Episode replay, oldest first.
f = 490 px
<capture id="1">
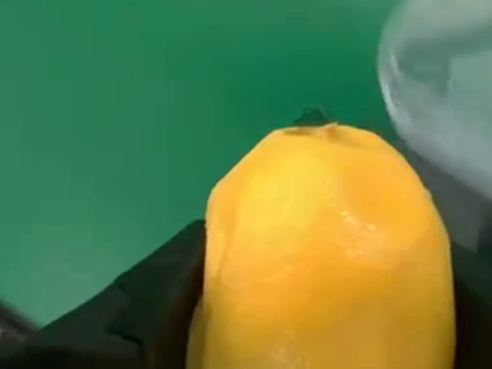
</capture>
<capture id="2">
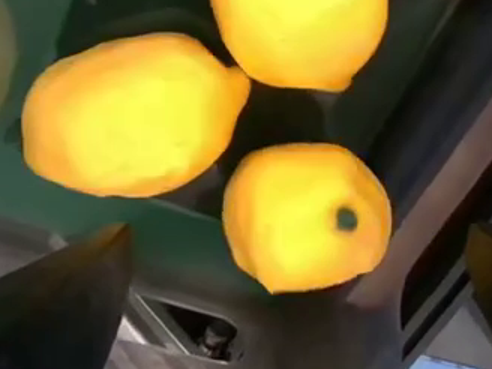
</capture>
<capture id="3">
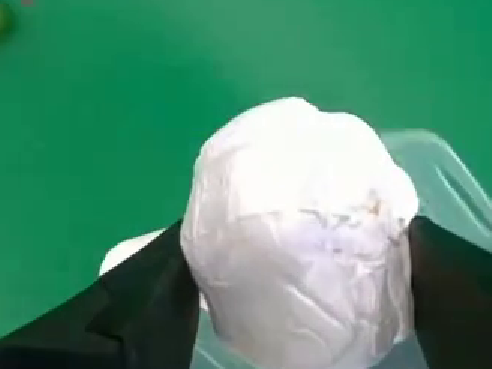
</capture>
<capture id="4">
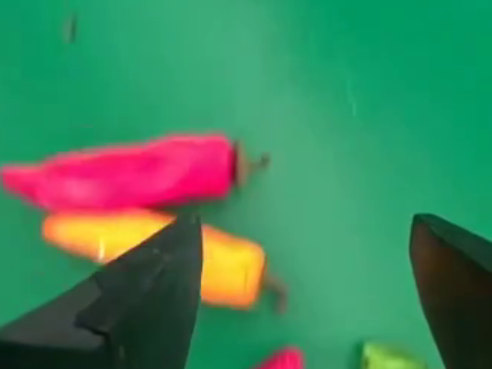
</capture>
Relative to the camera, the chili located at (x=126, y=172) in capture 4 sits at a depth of 269mm.
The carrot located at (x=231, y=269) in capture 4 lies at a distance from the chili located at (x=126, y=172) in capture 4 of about 78mm.
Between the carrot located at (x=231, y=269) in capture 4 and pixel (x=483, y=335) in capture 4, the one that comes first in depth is pixel (x=483, y=335) in capture 4.
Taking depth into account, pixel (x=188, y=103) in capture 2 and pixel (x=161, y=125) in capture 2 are 9mm apart.
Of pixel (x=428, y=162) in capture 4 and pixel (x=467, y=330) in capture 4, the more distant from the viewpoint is pixel (x=428, y=162) in capture 4.
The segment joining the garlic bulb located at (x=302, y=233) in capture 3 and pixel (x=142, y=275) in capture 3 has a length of 29mm.
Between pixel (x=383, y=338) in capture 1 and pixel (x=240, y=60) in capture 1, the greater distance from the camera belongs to pixel (x=240, y=60) in capture 1.
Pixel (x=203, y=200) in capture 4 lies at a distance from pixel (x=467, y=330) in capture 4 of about 225mm.
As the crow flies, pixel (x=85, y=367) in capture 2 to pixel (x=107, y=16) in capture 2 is 115mm.
